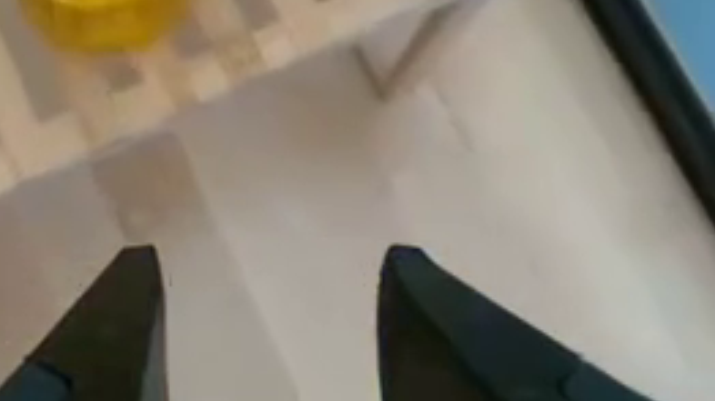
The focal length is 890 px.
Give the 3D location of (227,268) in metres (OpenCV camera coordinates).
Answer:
(-0.070, 0.036, 0.469)

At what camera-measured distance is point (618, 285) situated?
511 millimetres

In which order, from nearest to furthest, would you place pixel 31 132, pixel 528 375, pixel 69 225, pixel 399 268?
pixel 528 375
pixel 399 268
pixel 31 132
pixel 69 225

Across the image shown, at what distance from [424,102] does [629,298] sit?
15.1cm

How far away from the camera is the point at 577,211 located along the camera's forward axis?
515mm

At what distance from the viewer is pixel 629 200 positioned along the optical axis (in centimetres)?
52.2

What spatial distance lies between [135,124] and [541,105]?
28.5 cm

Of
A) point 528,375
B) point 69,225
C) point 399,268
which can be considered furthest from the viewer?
point 69,225

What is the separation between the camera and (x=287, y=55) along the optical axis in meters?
0.318

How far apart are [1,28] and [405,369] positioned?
0.261 metres

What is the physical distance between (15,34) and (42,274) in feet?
0.588

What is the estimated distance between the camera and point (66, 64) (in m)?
0.301

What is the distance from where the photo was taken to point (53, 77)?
0.303 metres

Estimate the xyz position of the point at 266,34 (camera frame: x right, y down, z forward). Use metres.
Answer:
(-0.034, -0.060, 0.317)

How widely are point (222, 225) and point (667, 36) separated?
0.281 m

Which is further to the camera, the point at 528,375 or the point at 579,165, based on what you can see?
the point at 579,165

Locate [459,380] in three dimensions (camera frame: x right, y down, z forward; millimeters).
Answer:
(8, 15, 79)

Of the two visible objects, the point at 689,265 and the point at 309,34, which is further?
the point at 689,265

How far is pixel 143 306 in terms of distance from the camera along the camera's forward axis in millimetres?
86

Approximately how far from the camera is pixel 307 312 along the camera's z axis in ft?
1.551

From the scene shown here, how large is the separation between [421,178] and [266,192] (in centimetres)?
8.6

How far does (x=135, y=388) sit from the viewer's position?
7.0cm

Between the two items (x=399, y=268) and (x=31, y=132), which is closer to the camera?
(x=399, y=268)
